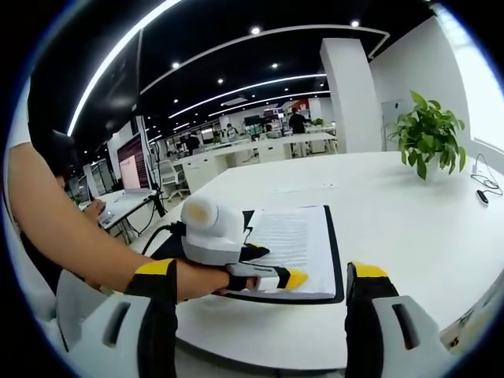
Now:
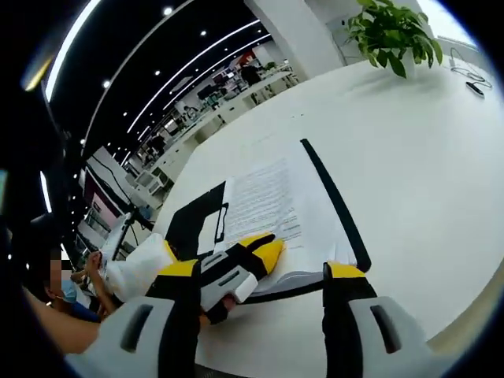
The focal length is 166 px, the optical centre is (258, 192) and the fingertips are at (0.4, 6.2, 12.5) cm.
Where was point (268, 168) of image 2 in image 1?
[292, 216]
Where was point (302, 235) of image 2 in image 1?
[305, 267]
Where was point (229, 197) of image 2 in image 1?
[254, 223]
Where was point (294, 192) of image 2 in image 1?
[308, 240]
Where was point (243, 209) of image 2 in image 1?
[264, 236]
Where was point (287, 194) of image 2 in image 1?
[302, 239]
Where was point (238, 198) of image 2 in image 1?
[261, 227]
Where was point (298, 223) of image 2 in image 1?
[306, 259]
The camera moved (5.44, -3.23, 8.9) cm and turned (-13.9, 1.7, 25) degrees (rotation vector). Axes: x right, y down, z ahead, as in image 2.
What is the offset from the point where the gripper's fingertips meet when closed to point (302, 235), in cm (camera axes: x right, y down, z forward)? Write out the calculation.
Match in image 1: (305, 267)
Lens distortion: too large to triangulate
Depth by eye ≈ 20.1 cm
Right of the camera ≈ 5.5 cm
Down from the camera ≈ 5.5 cm
From the fingertips = (right, down, depth) − fingertips = (5.5, 5.5, 20.1) − (0.4, 6.2, 12.5) = (5.1, -0.7, 7.6) cm
Would the fingertips close on that exact spot? no
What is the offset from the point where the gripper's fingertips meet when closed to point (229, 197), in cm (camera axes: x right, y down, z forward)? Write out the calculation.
Match in image 1: (254, 223)
Lens distortion: small
Without the rotation = (254, 223) rotated by (13.9, -1.7, -25) degrees = (254, 183)
Disparity in x = 254 − 229 = 25 px
Pixels from centre = 254 − 258 = -4 px
Depth = (focal length × move right − pixels from centre × move ahead) / disparity = (166 × 5.44 − (-4) × 8.9) / 25 = (903.04 − (-35.6)) / 25 = 938.64 / 25 = 37.5 cm
Right of the camera ≈ -6.7 cm
Down from the camera ≈ 1.0 cm
From the fingertips = (right, down, depth) − fingertips = (-6.7, 1.0, 37.5) − (0.4, 6.2, 12.5) = (-7.1, -5.2, 25.0) cm
Would the fingertips close on that exact spot? no
